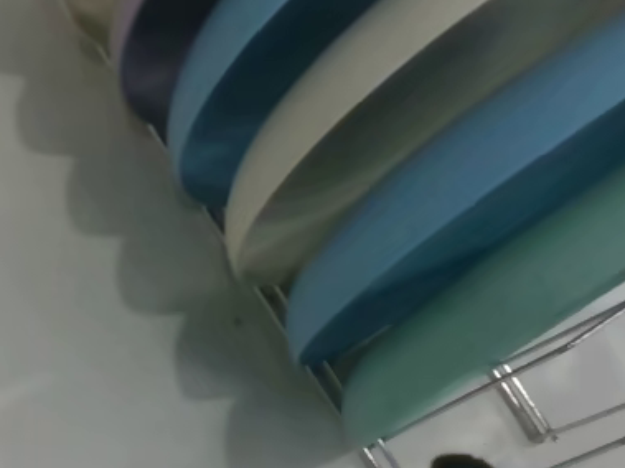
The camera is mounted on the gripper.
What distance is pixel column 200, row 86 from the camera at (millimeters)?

Approx. 315 millimeters

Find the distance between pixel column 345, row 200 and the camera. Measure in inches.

Approx. 14.8 inches

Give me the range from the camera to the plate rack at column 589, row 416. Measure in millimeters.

Approx. 477 millimeters

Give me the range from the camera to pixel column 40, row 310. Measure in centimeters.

Approx. 36.2 centimeters

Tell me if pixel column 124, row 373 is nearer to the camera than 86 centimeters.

Yes

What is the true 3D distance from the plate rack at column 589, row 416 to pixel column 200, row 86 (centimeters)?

Approx. 26.6 centimeters

